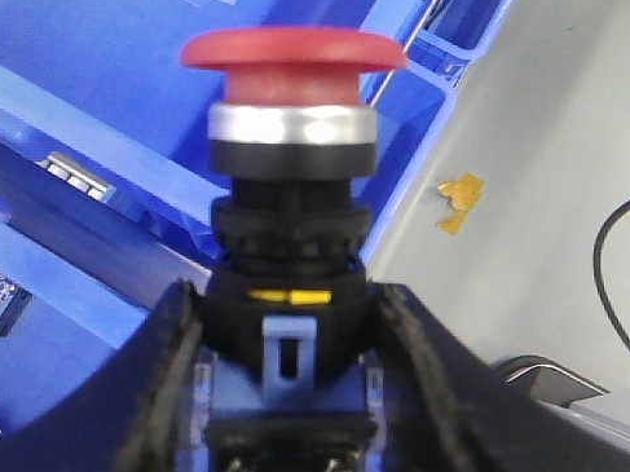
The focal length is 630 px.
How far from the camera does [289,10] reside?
44.0cm

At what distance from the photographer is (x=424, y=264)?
1197 mm

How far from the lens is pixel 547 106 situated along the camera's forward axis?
1.281 meters

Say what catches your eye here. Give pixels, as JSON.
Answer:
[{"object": "black cable", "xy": [598, 259]}]

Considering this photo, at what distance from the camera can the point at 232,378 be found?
10.9 centimetres

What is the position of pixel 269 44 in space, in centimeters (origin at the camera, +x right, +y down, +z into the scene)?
(-0.7, -2.8, 9.1)

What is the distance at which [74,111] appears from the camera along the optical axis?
0.785 ft

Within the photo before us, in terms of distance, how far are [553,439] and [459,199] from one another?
1182mm

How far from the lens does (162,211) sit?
25.7cm

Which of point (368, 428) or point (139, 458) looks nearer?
point (139, 458)

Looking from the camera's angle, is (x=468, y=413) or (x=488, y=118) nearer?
(x=468, y=413)

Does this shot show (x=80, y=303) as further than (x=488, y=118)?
No

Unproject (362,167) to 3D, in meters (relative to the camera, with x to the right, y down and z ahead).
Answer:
(0.008, -0.011, 0.105)

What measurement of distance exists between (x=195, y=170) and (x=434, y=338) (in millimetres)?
334

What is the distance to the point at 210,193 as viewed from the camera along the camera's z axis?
237mm

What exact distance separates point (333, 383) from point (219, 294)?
0.081 feet

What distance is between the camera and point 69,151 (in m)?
0.245

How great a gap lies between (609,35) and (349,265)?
1.412 m
